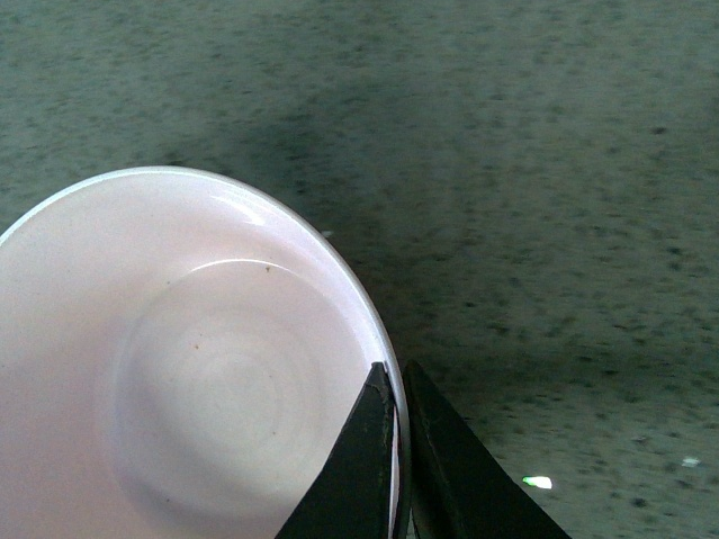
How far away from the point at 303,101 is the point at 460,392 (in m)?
0.106

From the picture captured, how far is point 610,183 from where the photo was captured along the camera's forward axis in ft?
0.411

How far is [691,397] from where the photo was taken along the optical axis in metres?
0.112

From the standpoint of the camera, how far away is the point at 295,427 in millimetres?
125

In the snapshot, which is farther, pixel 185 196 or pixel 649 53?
pixel 649 53

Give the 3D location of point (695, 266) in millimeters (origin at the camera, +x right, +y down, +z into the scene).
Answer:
(89, -1, 117)

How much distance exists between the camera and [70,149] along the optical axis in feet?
0.550

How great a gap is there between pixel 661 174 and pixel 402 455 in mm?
105

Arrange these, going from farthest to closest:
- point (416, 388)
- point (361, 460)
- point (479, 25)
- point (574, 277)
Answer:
point (479, 25) > point (574, 277) > point (416, 388) > point (361, 460)

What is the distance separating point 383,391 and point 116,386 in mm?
97

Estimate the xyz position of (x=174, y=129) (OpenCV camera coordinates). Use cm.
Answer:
(-6.6, -5.0, 16.0)

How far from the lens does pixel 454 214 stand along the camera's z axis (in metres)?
0.132

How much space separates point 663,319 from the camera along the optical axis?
0.381 ft

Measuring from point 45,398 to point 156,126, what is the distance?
9.7 cm

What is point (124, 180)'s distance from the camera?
3.88 inches

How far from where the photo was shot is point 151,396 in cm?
13.7

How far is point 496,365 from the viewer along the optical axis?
0.122 meters

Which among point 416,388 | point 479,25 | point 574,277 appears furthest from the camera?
point 479,25

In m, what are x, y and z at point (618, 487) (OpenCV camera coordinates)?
(0.065, 0.055, 0.110)

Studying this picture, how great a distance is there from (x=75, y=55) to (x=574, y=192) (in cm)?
19.2

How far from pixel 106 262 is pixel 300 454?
0.253ft

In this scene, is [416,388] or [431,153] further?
[431,153]

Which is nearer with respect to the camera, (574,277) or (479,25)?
(574,277)
